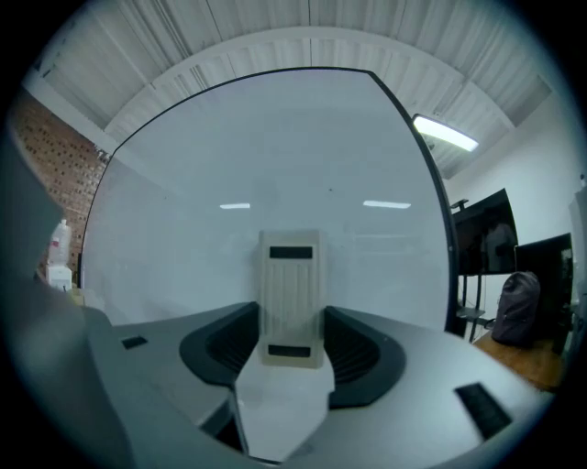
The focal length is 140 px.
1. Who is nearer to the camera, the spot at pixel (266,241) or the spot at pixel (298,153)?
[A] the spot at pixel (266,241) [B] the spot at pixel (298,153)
A
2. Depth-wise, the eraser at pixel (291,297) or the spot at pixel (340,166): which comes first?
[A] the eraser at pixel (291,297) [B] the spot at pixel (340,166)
A
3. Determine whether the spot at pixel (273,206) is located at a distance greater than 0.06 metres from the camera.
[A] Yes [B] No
A
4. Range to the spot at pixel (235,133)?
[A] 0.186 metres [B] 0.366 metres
A
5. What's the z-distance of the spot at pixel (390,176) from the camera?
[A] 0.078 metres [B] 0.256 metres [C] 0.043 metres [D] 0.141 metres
D
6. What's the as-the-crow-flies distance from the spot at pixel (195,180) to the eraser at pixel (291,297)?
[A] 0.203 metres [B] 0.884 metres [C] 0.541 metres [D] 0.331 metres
A
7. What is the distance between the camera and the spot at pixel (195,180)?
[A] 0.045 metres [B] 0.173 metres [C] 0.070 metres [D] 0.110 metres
B
